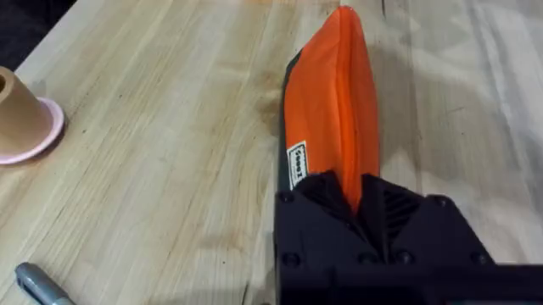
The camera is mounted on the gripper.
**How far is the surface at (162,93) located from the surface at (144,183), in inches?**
4.3

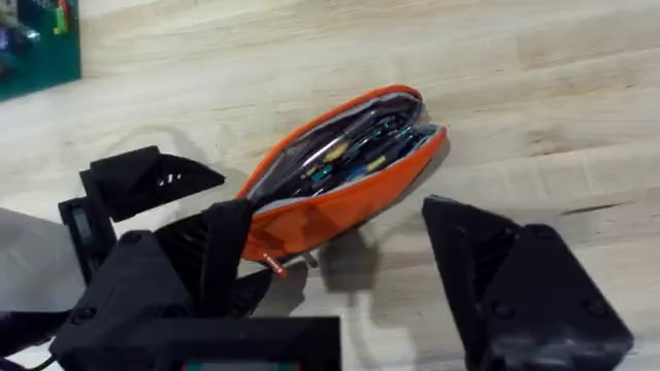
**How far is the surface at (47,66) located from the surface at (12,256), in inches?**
15.5

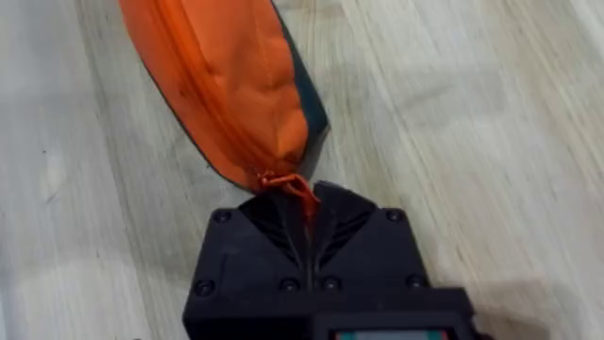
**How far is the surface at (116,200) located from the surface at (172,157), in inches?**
1.8

